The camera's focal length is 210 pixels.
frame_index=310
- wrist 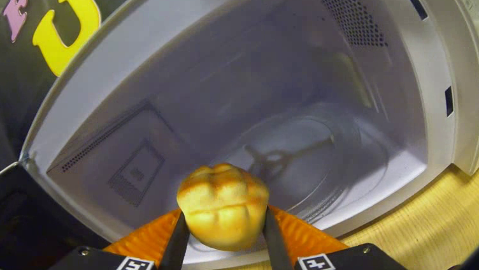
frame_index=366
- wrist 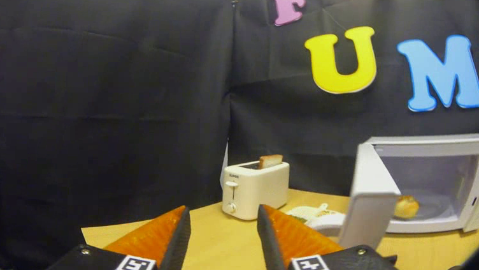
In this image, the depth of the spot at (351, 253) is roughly 3 in.
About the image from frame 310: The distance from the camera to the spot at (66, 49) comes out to 14 in.
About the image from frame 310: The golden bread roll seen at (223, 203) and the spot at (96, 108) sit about 4 in from each other.
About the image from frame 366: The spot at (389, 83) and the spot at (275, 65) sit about 20 in from each other.
